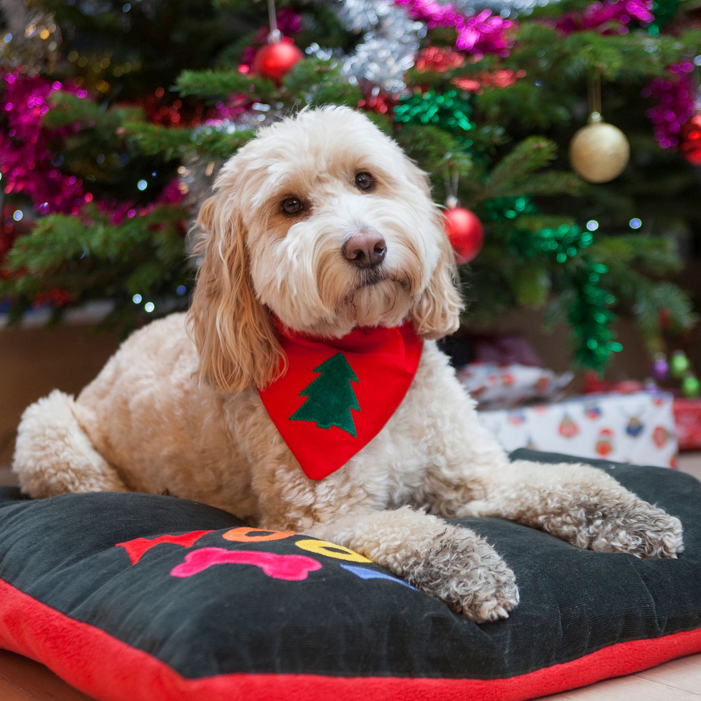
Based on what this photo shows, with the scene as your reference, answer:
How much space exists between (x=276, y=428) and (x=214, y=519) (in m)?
0.27

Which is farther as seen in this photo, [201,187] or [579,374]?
[579,374]

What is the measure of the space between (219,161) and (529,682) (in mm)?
1748

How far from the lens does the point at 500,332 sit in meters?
3.69

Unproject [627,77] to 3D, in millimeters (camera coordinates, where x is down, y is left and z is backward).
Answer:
(-1181, -1200, -3160)

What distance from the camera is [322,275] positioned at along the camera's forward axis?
1.50 m

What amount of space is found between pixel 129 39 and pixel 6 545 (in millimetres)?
2387

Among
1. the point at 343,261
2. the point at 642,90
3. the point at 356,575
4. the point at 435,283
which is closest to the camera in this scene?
the point at 356,575

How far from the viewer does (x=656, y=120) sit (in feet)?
10.3

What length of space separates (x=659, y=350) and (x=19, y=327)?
285 cm

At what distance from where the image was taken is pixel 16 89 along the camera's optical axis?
2.67 metres

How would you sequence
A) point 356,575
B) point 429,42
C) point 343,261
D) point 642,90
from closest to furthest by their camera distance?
point 356,575
point 343,261
point 429,42
point 642,90

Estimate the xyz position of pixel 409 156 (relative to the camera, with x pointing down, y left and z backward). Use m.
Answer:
(-0.62, -0.19, -2.32)

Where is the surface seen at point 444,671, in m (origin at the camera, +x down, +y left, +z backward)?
(0.51, -0.15, -1.15)

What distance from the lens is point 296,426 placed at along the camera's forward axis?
1653mm

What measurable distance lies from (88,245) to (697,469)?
8.21 feet

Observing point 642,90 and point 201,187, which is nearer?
point 201,187

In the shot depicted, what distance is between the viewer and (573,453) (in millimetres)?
2723

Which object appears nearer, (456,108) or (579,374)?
(456,108)

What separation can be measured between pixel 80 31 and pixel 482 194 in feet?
6.39

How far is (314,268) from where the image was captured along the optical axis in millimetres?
1503

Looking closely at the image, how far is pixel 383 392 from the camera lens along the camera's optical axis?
169 cm

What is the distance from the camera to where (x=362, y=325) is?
165 centimetres
